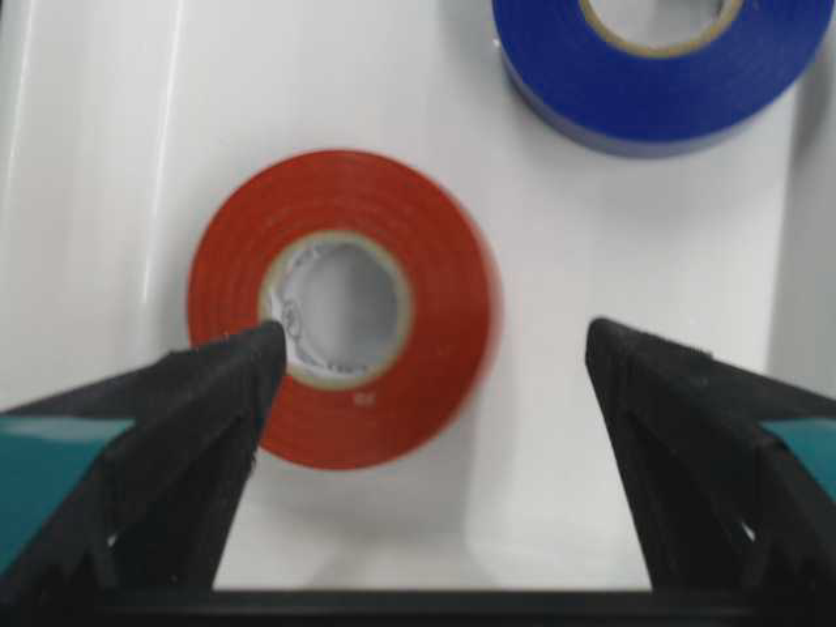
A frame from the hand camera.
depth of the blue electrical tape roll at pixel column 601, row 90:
7.2 inches.
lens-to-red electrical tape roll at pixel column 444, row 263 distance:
7.5 inches.
